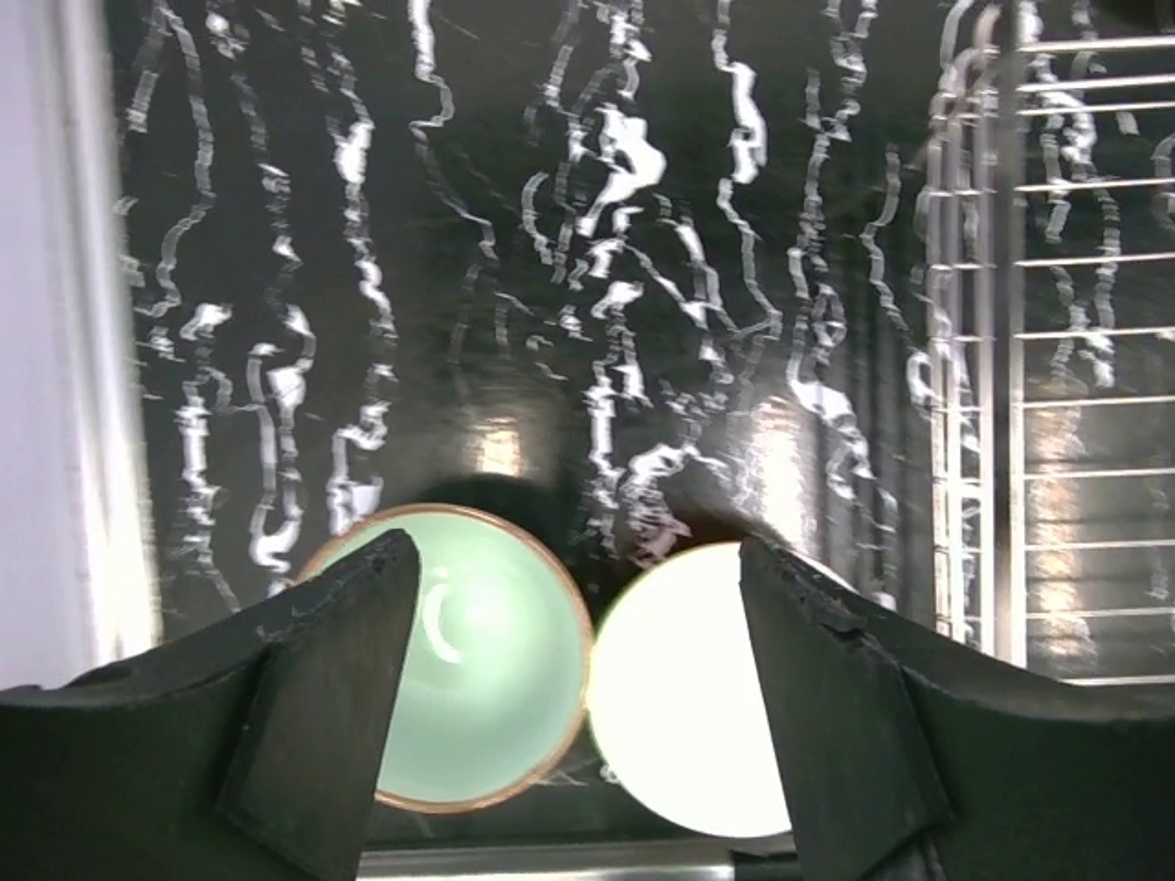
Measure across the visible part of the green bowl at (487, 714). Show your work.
True span ~ 11.8 cm
Opposite edges: (414, 506), (512, 796)
Apparent span = sqrt((512 - 414)**2 + (796 - 506)**2) = 306 px
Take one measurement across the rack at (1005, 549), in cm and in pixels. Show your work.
True span ~ 26.5 cm
Opposite edges: (1049, 43), (1049, 632)
Apparent span = 632 - 43 = 589 px
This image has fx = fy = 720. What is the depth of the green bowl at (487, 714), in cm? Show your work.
Distance = focal length * true span / apparent span = 720 * 11.8 / 306 = 27.8 cm
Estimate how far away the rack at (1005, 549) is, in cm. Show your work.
Distance = focal length * true span / apparent span = 720 * 26.5 / 589 = 32.4 cm
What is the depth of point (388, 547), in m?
0.127
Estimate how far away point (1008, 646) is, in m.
0.327
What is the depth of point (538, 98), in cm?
31.9
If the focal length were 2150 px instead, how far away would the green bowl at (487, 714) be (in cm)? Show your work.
Distance = focal length * true span / apparent span = 2150 * 11.8 / 306 = 82.9 cm
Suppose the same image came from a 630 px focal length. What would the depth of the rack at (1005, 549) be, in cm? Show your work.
Distance = focal length * true span / apparent span = 630 * 26.5 / 589 = 28.3 cm
